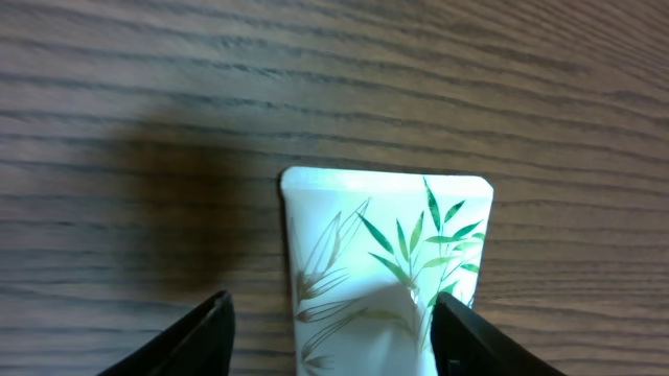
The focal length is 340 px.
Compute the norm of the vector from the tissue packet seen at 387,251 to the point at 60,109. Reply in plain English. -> The actual distance between the tissue packet seen at 387,251 and the point at 60,109 is close to 115 mm.
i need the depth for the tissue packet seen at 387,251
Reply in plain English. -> Seen from the camera, the tissue packet seen at 387,251 lies at a depth of 129 mm.
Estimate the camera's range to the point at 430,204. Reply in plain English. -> As far as I can tell, the point at 430,204 is 136 mm from the camera.
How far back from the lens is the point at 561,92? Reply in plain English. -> The camera sees the point at 561,92 at a depth of 162 mm.
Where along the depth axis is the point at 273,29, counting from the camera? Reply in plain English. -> From the viewpoint of this photo, the point at 273,29 is 115 mm away.
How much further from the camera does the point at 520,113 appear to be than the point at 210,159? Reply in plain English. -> The difference in camera distance, the point at 520,113 minus the point at 210,159, is 42 mm.
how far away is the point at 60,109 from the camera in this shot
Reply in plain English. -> Measured from the camera, the point at 60,109 is 97 mm away.
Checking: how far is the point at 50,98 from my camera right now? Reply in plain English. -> The distance from the camera to the point at 50,98 comes out to 96 mm.
